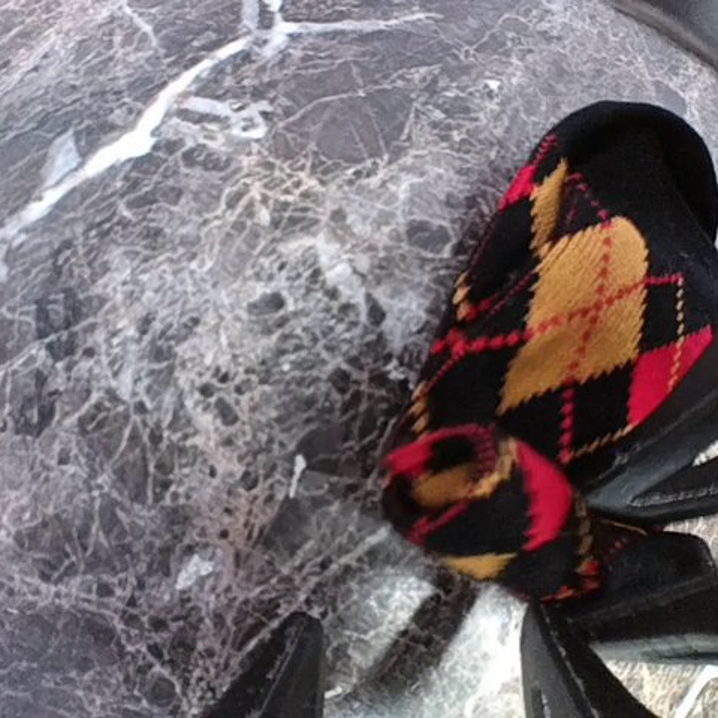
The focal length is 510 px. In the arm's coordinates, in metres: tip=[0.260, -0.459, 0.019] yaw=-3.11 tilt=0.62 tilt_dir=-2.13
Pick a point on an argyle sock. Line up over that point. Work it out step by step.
Argyle sock: at (594, 290)
Where the gripper would land: (402, 613)
Gap right in the image: about 0.041 m
Gap up in the image: about 0.070 m
Image right, in the arm's axes = (cos(yaw), sin(yaw)) = (cos(-3.11), sin(-3.11)) = (-1.000, -0.032)
Image up, in the arm's axes = (-sin(yaw), cos(yaw)) = (0.032, -1.000)
Move = gap right * image right + gap up * image up = 0.041 * (-1.000, -0.032) + 0.070 * (0.032, -1.000) = (-0.039, -0.071) m
New position = tip + move = (0.260, -0.459) + (-0.039, -0.071) = (0.221, -0.530) m
Distance to move = sqrt((-0.039)^2 + (-0.071)^2) = 0.081 m
Lined up before moving (within 0.02 m)? 0.081 >= 0.02, so no
